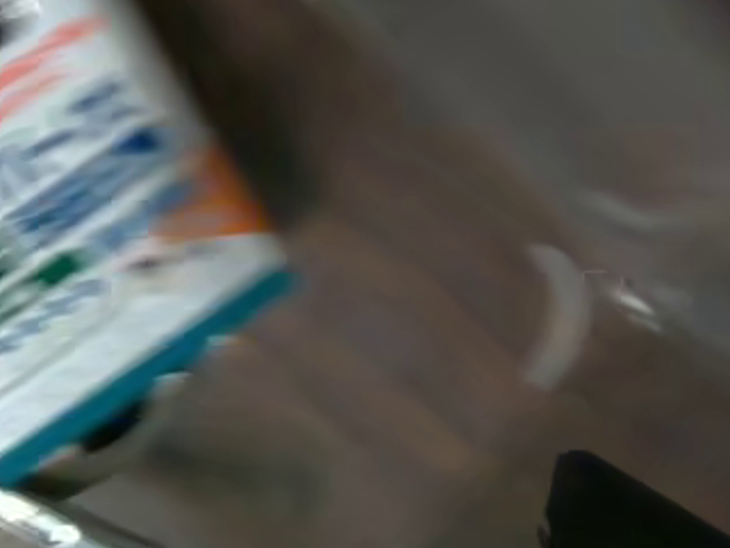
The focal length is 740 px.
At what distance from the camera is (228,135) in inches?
6.28

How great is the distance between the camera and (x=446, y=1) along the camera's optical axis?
0.522 feet

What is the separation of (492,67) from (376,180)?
0.117 feet

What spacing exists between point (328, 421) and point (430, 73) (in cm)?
9.2

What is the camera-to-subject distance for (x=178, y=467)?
0.633 ft

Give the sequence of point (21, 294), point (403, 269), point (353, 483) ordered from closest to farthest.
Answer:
point (21, 294) → point (403, 269) → point (353, 483)

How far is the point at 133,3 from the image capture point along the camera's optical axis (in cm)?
14.4

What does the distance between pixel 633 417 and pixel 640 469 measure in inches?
0.75

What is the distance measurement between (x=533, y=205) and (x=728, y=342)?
0.073 m

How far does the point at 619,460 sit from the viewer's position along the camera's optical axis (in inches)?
8.84

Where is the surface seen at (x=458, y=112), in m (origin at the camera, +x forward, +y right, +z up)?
(0.170, 0.020, 0.037)

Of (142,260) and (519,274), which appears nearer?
(142,260)

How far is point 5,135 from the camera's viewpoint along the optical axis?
118 millimetres

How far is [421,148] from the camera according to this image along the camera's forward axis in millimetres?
172

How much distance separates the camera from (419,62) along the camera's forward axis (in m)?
0.163

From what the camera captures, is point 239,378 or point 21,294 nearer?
point 21,294

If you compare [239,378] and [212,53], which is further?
[239,378]

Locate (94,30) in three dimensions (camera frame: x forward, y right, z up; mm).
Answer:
(120, -46, 42)

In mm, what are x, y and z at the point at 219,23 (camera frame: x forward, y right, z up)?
(150, -30, 52)

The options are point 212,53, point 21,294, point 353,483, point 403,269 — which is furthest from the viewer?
point 353,483

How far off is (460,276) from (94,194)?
95mm

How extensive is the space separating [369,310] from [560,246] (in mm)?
49

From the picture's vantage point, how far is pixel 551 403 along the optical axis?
21.1 cm
